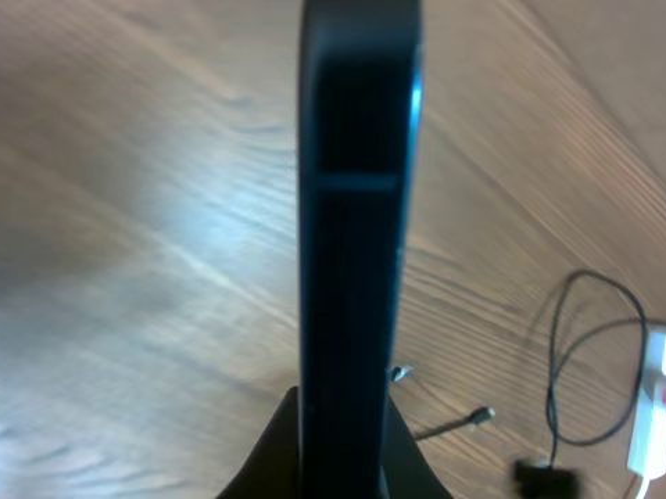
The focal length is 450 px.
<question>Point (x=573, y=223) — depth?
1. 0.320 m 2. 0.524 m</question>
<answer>2.</answer>
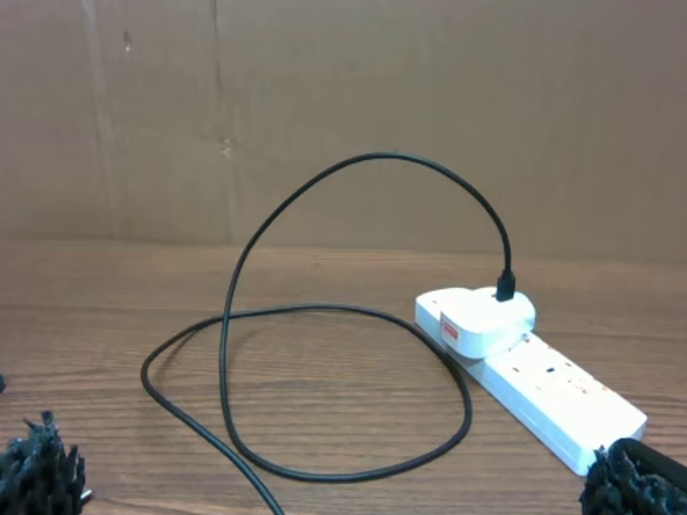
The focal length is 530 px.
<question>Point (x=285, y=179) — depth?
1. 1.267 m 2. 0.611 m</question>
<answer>2.</answer>
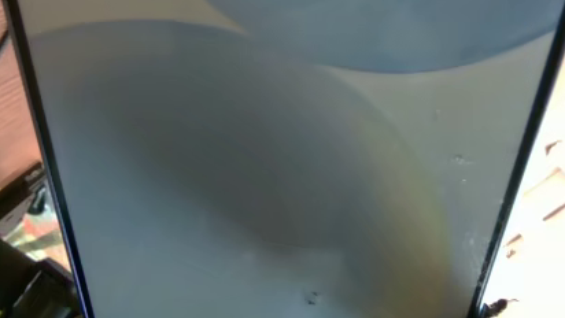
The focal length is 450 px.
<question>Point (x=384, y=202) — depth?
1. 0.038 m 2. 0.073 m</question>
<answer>2.</answer>
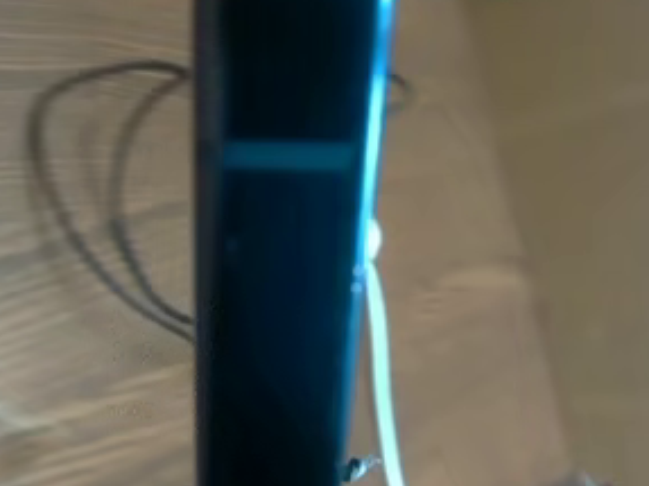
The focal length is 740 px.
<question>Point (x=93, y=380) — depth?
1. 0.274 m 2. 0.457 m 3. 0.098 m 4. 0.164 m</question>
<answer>2.</answer>
